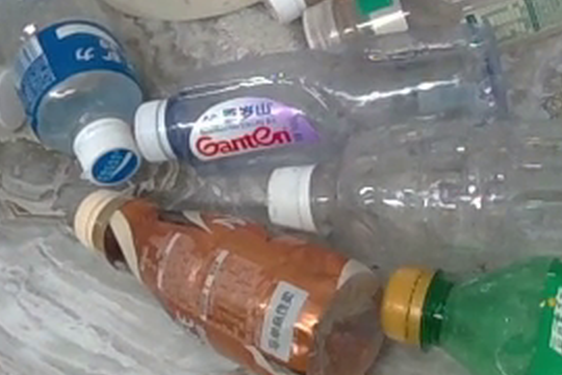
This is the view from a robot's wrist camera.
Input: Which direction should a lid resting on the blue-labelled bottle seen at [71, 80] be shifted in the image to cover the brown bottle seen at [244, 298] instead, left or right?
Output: Right.
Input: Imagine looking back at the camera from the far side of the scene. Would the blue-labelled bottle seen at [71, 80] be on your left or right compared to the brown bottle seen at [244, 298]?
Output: Right.
